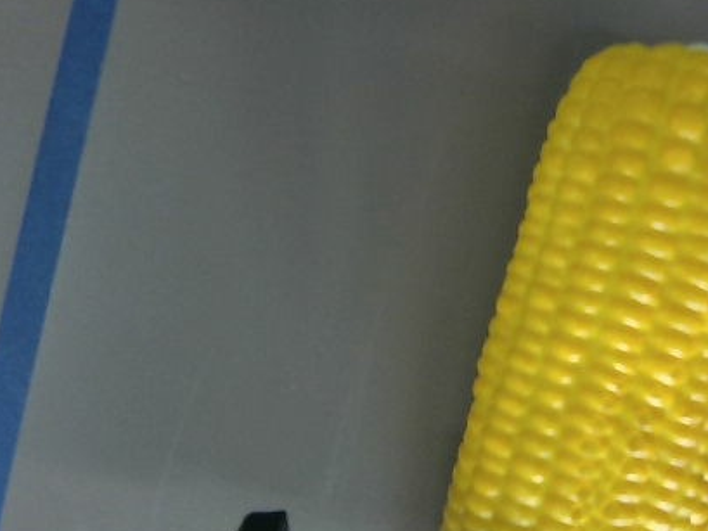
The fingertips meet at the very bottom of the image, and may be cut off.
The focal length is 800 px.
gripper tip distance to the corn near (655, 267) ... 0.064 m.
